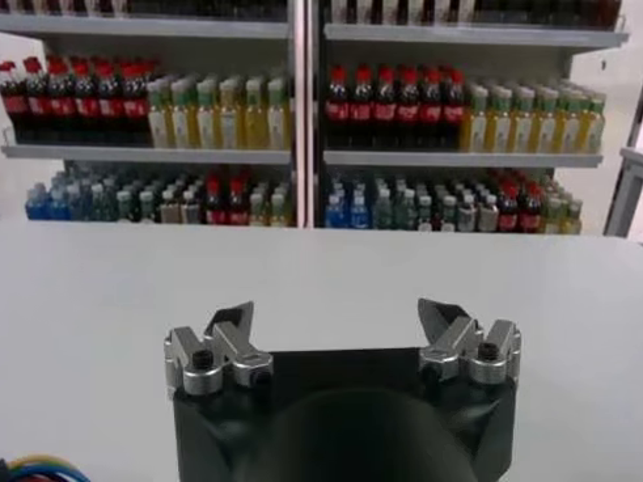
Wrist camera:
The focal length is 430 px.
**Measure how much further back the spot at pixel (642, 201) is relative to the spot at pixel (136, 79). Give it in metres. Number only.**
0.63

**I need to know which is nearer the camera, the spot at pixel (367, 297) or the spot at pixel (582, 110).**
spot at pixel (367, 297)

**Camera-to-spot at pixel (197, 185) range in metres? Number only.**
1.50

